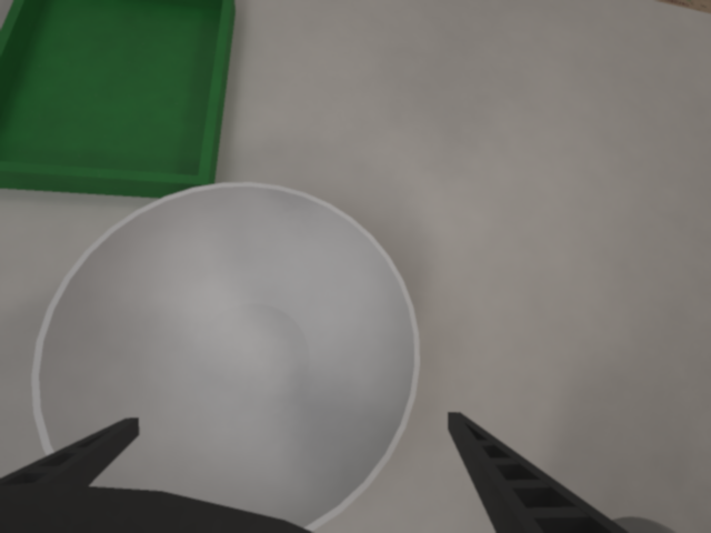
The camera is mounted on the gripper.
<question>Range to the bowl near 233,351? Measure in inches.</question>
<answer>10.7</answer>
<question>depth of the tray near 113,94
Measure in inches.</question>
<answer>13.1</answer>
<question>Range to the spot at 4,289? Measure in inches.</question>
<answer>10.4</answer>
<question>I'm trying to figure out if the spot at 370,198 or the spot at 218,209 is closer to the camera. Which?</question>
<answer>spot at 218,209</answer>
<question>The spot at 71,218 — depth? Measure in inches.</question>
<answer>11.4</answer>
